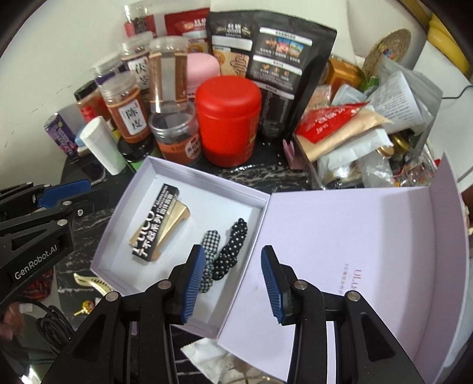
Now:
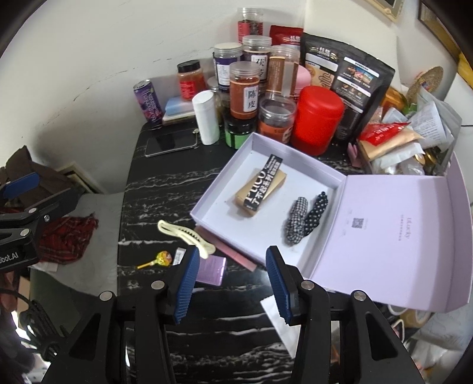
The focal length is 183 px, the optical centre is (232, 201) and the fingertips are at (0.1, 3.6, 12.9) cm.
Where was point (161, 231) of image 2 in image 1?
[78, 283]
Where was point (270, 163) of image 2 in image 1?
[161, 198]
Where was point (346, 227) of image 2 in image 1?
[259, 279]
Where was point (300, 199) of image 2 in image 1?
[208, 234]
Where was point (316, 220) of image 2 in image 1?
[230, 260]
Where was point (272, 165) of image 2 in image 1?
[162, 201]
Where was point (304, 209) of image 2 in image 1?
[213, 247]
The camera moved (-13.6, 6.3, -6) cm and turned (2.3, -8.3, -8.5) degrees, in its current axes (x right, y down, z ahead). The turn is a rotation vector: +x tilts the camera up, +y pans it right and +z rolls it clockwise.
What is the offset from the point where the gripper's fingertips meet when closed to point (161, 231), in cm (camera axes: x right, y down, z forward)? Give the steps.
Match in image 1: (78, 283)
Lens distortion: too large to triangulate
Estimated depth ≈ 30.9 cm
Right of the camera ≈ -12.8 cm
Down from the camera ≈ 5.5 cm
Offset = (right, down, depth) − fingertips = (-12.8, 5.5, 30.9) − (0.1, 3.6, 12.9) = (-12.9, 1.9, 18.0) cm
Would the fingertips close on that exact spot? no
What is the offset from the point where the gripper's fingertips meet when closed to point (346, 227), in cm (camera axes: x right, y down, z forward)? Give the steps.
Match in image 1: (259, 279)
Lens distortion: too large to triangulate
Estimated depth ≈ 24.9 cm
Right of the camera ≈ 18.1 cm
Down from the camera ≈ 4.2 cm
Offset = (right, down, depth) − fingertips = (18.1, 4.2, 24.9) − (0.1, 3.6, 12.9) = (18.0, 0.6, 12.0) cm
Would the fingertips close on that exact spot? no
